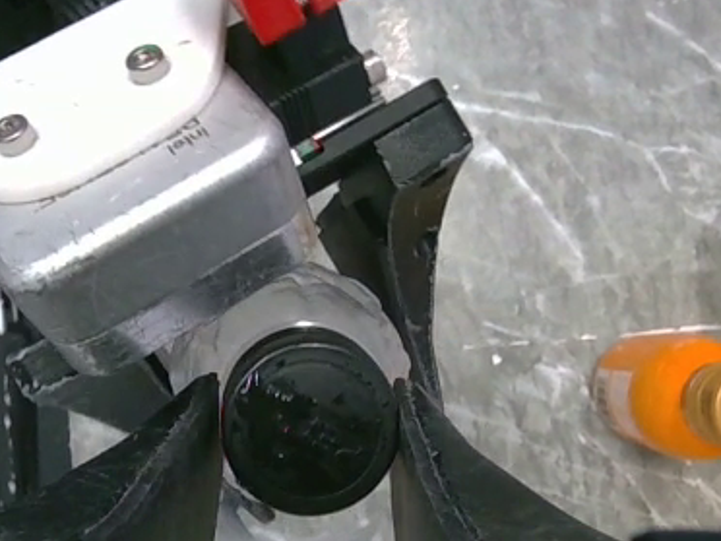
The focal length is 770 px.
To make space for a caption beside the bottle at 687,396, away from the black cap at 311,425, should the image be padded on the left or right edge? -> Right.
With left and right reversed by mistake, which of the black cap at 311,425 or the bottle at 687,396 would be picked as 'the one on the right'? -> The black cap.
